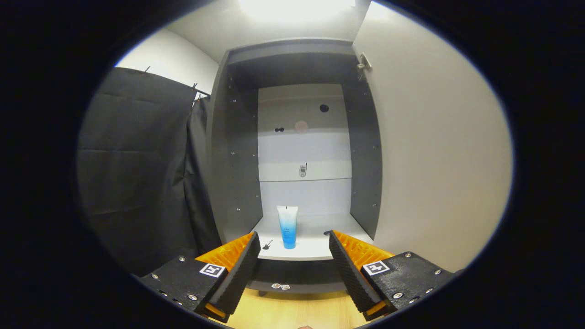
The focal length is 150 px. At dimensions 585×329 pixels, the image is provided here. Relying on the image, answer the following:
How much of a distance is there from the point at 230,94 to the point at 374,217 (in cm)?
50.9

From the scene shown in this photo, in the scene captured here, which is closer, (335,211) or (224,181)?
(224,181)

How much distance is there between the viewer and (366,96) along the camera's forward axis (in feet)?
0.97

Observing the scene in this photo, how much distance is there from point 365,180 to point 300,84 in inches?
19.95

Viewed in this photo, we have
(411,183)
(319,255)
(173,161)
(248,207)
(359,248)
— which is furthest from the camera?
(173,161)

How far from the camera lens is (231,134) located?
34.5cm

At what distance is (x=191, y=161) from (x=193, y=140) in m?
0.18

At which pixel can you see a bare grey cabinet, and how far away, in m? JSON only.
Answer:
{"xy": [233, 151], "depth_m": 0.354}

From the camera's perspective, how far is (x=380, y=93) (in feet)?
0.75

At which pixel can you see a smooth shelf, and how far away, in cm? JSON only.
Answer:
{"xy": [315, 242], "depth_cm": 35.0}

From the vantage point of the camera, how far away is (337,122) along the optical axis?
1.747 feet

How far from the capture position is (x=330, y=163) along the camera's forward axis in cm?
53.5

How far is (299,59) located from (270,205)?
0.58 metres

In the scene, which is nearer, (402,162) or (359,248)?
(359,248)

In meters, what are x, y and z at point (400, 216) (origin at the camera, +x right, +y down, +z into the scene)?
(0.175, 0.089, 0.197)

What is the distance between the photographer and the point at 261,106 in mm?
555

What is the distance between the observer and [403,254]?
0.07 m

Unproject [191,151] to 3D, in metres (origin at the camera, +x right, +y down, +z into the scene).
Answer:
(-0.727, -0.156, 0.855)

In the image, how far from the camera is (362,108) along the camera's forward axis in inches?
13.68

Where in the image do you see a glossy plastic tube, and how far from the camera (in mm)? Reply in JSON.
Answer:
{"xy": [287, 226], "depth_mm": 314}
